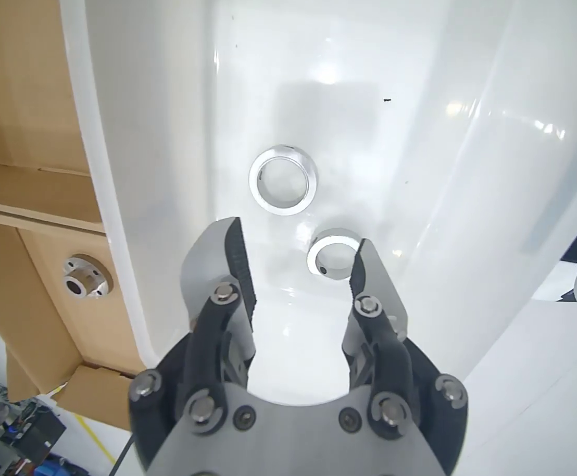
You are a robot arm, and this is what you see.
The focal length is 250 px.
**Question:** depth check: point column 125, row 310 vs the flange located at column 82, row 282, which is farther
**Answer:** point column 125, row 310

**Question:** depth check: point column 118, row 355 vs point column 182, row 229, which is farther
**Answer:** point column 118, row 355

**Question:** depth check: point column 477, row 289 vs point column 350, row 85, which is farther
**Answer:** point column 477, row 289

**Question:** depth check: point column 287, row 364 vs point column 179, row 470, which is farther
**Answer:** point column 287, row 364

